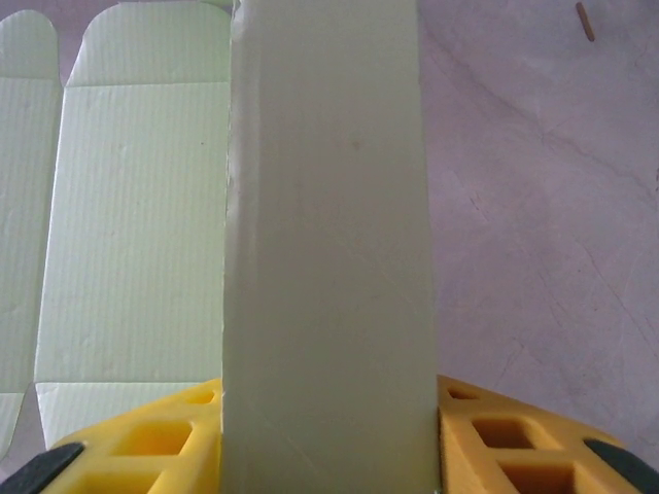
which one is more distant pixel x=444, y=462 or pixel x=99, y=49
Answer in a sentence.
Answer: The more distant is pixel x=99, y=49.
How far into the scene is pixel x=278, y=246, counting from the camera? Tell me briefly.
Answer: Maybe 7.5 cm.
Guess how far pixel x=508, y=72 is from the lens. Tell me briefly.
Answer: About 27.0 cm.
